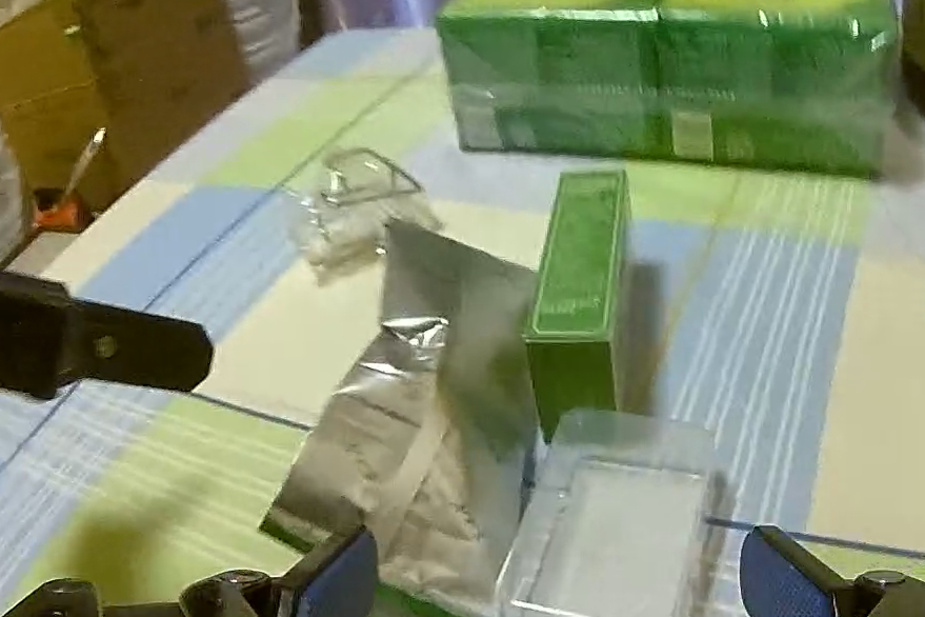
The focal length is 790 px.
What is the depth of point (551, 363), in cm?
27.7
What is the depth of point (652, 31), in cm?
40.0
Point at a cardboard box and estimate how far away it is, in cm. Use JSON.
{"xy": [772, 66], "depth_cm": 39.0}
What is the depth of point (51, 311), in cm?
13.9
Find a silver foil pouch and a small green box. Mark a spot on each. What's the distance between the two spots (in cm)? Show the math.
Silver foil pouch: at (416, 451), depth ≈ 25.1 cm
Small green box: at (568, 332), depth ≈ 27.1 cm
Difference across the image ≈ 6.3 cm
Depth difference = 27.1 − 25.1 = 2.0 cm
Total distance = √(difference across the image² + depth difference²) = √(6.3² + 2.0²) = 6.6 cm
